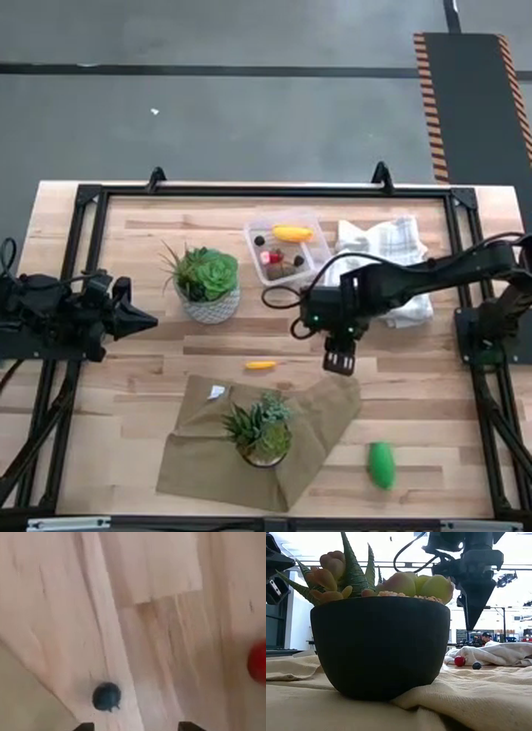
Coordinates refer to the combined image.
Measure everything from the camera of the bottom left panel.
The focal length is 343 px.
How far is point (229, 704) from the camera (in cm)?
17.6
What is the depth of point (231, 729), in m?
0.179
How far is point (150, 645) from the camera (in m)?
0.174
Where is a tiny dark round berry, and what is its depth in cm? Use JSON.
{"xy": [105, 696], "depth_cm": 17.4}
